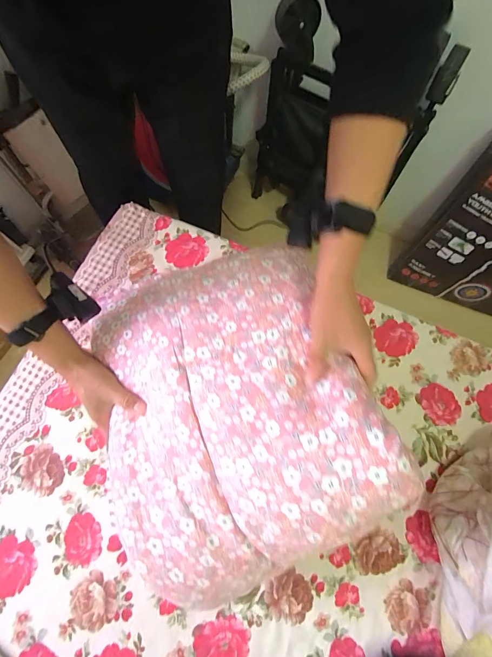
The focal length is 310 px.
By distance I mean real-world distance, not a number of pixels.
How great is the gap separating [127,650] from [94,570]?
12.1cm

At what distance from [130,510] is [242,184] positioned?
1.280 meters

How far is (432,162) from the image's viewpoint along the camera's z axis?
965mm

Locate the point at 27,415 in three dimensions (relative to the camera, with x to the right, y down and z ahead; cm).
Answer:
(-39.7, 15.8, 57.2)

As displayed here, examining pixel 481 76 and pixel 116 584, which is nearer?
pixel 116 584

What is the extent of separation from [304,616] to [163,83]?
89.5 centimetres

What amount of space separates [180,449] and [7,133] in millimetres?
930

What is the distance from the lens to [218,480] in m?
0.332

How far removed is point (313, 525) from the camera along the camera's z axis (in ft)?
0.988

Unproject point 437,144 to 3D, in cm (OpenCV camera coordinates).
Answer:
(57.2, -55.0, 93.8)

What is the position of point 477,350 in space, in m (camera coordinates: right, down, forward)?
(0.461, 0.044, 0.625)

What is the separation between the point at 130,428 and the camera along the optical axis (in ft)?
1.308

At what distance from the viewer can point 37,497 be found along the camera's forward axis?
0.531m

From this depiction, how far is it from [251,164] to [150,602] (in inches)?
54.81

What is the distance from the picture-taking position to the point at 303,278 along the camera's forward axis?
43.6 cm

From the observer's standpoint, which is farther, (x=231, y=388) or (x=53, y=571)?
(x=53, y=571)

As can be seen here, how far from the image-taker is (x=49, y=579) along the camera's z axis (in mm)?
498

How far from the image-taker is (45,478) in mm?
541

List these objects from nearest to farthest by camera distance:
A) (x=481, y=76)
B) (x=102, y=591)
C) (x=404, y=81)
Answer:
1. (x=404, y=81)
2. (x=102, y=591)
3. (x=481, y=76)

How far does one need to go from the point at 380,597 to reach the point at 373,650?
0.072 meters

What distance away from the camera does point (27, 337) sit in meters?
0.379

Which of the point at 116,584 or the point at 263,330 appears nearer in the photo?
the point at 263,330

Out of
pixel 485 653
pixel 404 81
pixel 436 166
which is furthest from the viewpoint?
pixel 436 166
